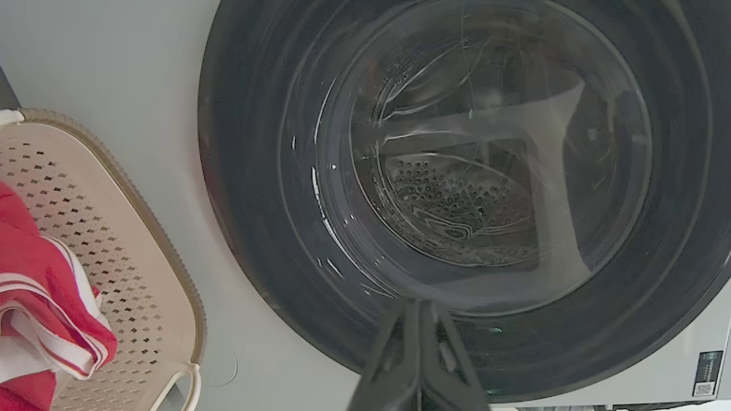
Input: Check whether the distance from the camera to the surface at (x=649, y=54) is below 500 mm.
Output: yes
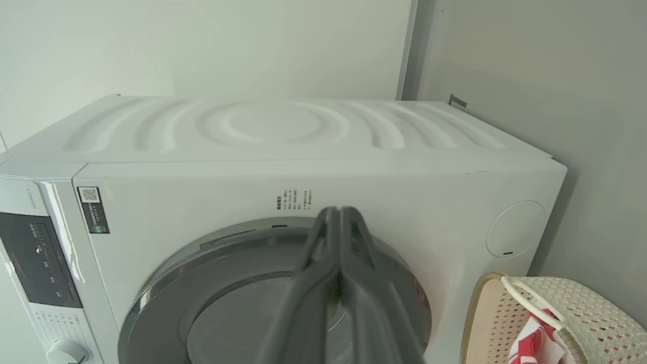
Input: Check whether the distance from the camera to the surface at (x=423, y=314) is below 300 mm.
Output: no
